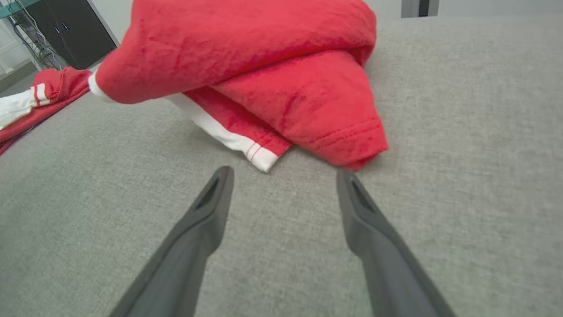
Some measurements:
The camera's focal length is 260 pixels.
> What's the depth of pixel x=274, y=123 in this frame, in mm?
160 mm
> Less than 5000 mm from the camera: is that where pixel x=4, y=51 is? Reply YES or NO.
YES
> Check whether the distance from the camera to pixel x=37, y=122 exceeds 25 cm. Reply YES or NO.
YES
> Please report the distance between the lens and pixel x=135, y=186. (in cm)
19 cm
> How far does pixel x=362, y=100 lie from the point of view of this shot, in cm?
14 cm
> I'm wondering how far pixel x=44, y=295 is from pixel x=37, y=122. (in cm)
29 cm
